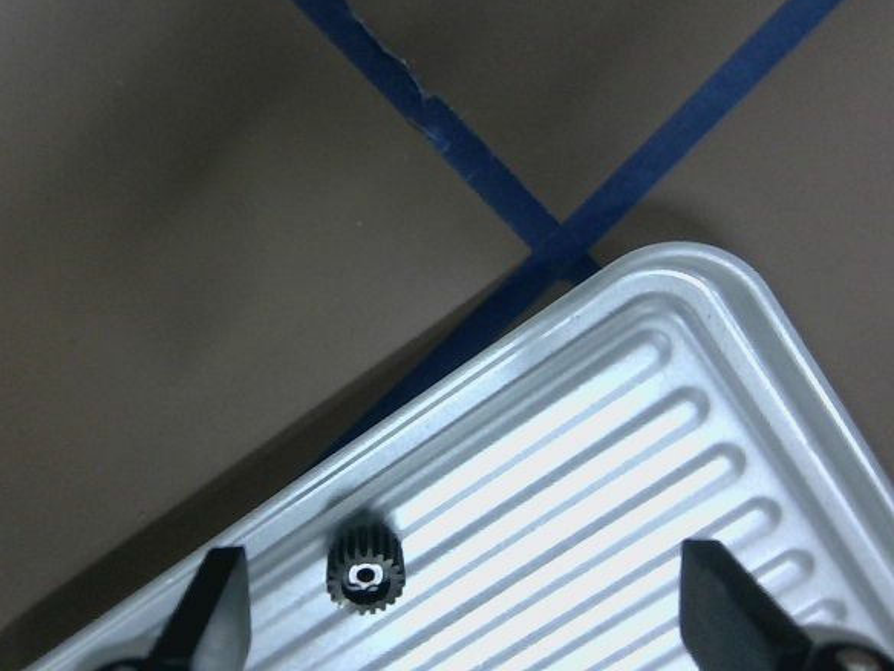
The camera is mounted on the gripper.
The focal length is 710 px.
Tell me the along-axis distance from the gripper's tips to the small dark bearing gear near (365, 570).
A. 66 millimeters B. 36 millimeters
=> B
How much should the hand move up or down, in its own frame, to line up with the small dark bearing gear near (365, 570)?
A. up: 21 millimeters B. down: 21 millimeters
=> B
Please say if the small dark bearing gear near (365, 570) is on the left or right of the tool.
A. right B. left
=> B
